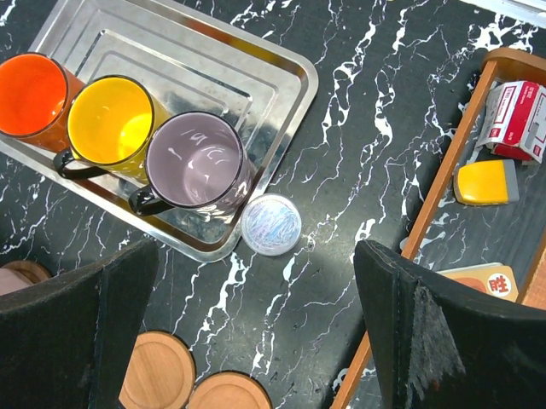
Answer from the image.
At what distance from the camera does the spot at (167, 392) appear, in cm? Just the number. 35.2
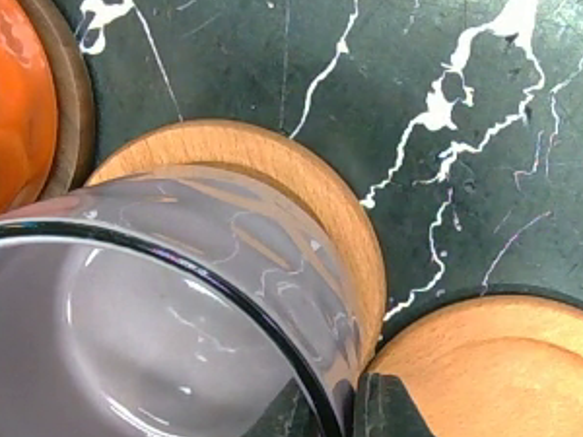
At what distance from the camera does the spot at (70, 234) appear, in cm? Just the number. 11.7
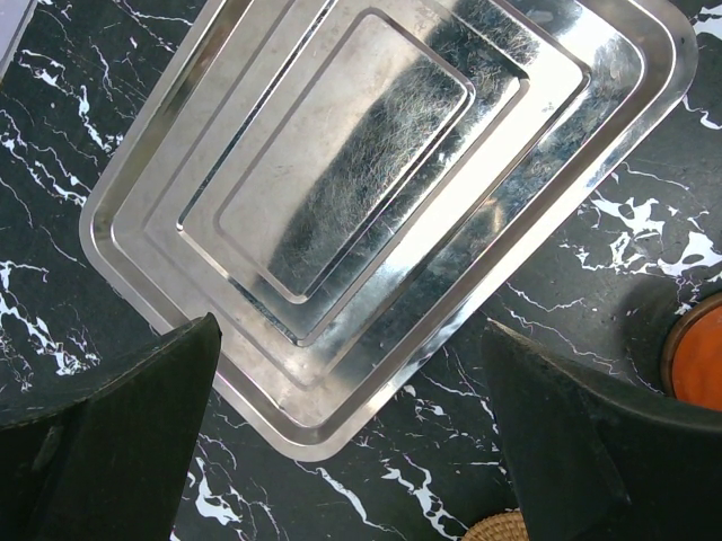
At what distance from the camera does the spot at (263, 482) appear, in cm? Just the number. 32.8
